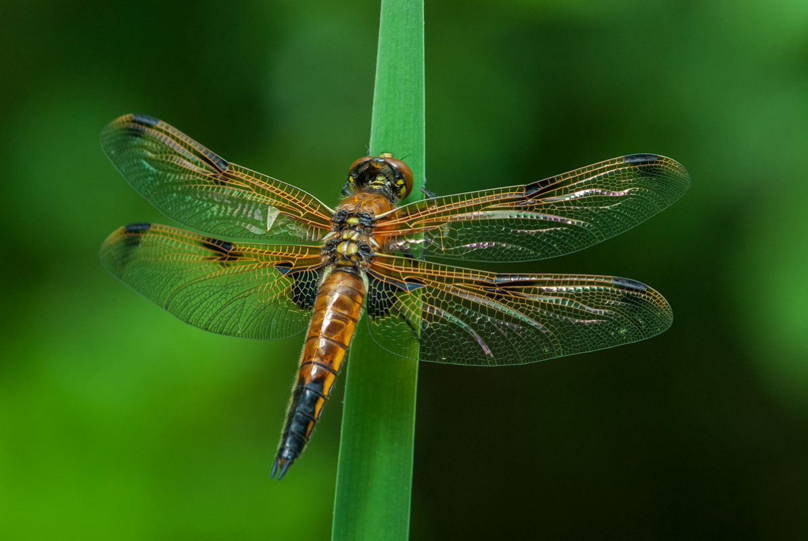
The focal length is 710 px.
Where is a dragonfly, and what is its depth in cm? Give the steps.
Position in the image: (382, 260)
Endpoints: (103, 243), (665, 300)
Apparent size = sqrt((665 - 103)**2 + (300 - 243)**2) = 565 px
True size ~ 6.6 cm
Distance from the camera = focal length * true size / apparent size = 710 * 6.6 / 565 = 8.3 cm
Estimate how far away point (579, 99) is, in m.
0.106
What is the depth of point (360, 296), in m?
0.081
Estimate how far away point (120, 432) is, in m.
0.101
